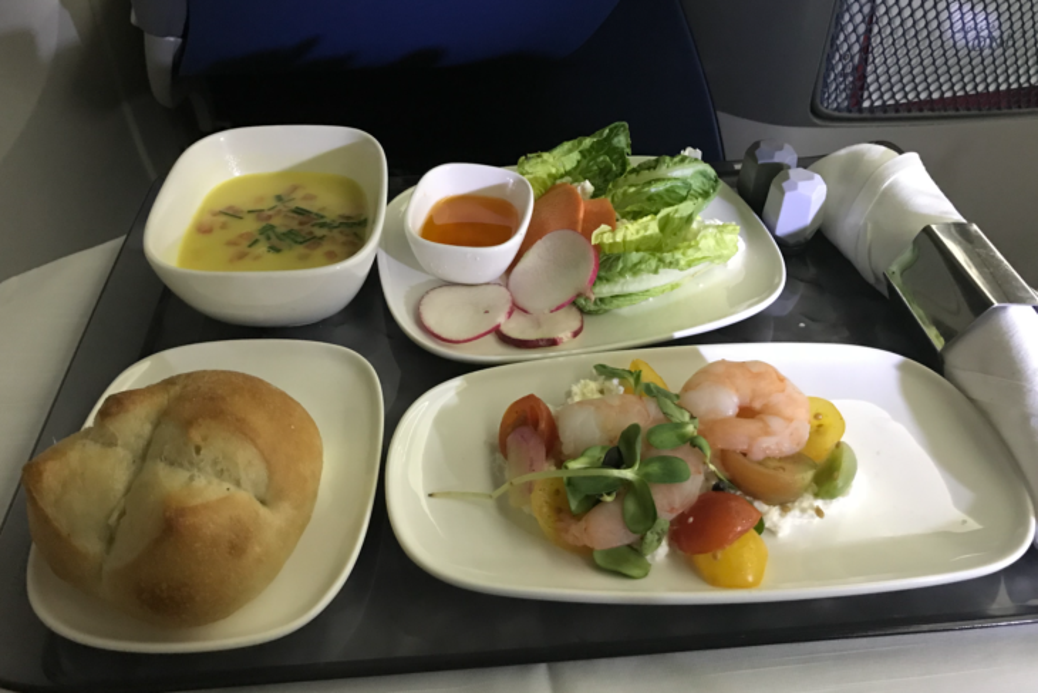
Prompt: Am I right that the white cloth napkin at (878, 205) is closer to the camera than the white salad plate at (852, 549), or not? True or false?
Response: False.

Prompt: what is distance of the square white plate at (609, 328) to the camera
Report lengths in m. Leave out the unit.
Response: 0.366

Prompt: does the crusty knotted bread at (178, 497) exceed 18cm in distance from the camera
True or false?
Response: True.

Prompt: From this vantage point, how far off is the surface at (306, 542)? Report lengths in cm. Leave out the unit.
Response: 28.7

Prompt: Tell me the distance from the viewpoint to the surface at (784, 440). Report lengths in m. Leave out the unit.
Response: 0.296

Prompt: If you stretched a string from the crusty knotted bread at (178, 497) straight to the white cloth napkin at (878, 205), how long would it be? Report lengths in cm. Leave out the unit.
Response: 31.4

